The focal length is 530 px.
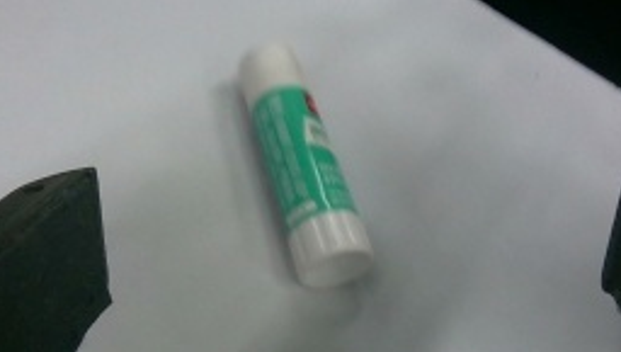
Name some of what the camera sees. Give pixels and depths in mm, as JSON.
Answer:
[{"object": "glue stick", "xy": [304, 163], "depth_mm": 175}]

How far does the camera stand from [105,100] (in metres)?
0.20

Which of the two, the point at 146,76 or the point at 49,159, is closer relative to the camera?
the point at 49,159

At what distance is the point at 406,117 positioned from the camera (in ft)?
0.80

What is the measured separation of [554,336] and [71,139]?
0.19 m

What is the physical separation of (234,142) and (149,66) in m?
0.05

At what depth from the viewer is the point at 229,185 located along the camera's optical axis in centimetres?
19.0

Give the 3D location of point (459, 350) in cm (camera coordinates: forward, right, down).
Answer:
(17.6, 5.0, 5.8)

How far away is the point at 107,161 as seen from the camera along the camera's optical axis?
18.0cm

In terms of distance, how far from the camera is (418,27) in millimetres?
301

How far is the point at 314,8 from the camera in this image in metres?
0.28

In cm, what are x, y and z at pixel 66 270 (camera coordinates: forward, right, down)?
(7.5, -3.5, 1.3)

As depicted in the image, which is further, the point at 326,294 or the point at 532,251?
the point at 532,251

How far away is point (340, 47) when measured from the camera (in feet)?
0.87

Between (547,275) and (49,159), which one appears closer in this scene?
(49,159)

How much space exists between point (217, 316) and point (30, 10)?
0.499ft

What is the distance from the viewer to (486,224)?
217 millimetres

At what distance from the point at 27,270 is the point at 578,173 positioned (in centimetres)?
25.6
